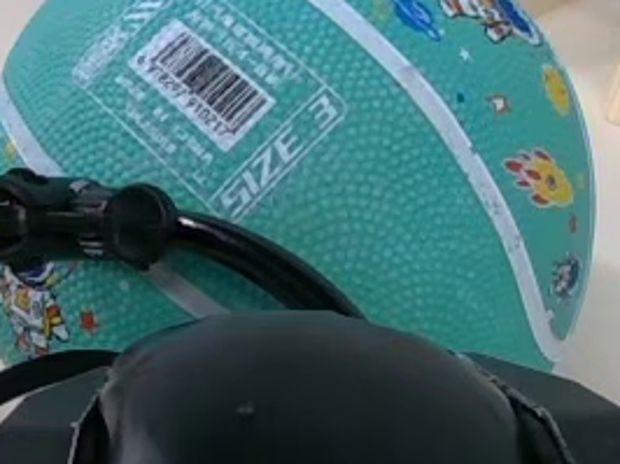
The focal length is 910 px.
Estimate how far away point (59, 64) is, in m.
0.229
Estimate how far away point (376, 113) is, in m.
0.206
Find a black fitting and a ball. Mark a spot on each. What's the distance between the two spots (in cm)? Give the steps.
Black fitting: pixel (40, 218), depth ≈ 19.0 cm
Ball: pixel (304, 66), depth ≈ 20.7 cm
Gap in the image plane ≈ 6.8 cm
Depth gap = 20.7 - 19.0 = 1.7 cm
Distance = √(gap in the image plane² + depth gap²) = √(6.8² + 1.7²) = 7.0 cm
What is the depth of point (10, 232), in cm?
19.1
